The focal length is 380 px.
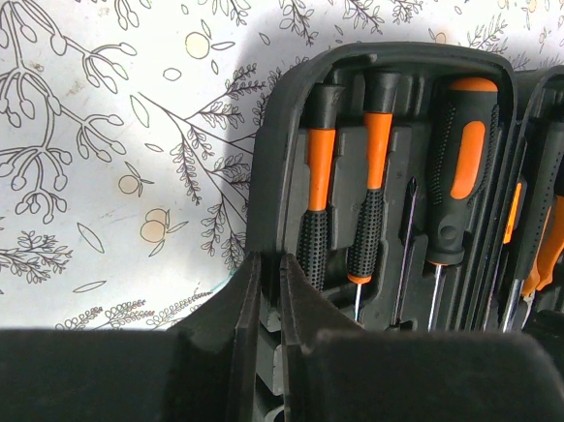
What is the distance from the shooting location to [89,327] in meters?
0.139

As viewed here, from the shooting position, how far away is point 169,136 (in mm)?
135

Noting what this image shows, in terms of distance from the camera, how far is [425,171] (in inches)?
7.38

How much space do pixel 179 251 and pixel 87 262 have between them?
0.033 metres

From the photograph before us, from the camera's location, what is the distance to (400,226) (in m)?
0.182

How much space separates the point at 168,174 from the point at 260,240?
1.67 inches

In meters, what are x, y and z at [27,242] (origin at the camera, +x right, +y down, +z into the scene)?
(-0.082, 0.010, 0.120)

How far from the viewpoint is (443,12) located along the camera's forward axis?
0.631 feet

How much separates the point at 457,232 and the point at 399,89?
0.084 meters

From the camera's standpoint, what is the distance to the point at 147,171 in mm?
135

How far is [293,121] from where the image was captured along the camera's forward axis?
0.408ft

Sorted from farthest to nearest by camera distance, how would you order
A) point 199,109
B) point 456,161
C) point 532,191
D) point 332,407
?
point 532,191
point 456,161
point 199,109
point 332,407

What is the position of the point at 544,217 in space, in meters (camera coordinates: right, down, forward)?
(0.180, 0.004, 0.257)

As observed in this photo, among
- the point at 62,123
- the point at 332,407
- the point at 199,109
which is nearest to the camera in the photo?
the point at 332,407

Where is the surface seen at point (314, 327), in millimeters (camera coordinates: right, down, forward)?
(7, 24, 78)

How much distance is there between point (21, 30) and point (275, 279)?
108 mm

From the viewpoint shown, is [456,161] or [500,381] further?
[456,161]

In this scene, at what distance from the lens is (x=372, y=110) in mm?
150

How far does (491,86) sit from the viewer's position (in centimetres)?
17.2

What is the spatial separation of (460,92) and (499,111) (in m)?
0.029

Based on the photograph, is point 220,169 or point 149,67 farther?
point 220,169

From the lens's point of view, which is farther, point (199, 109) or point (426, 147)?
point (426, 147)
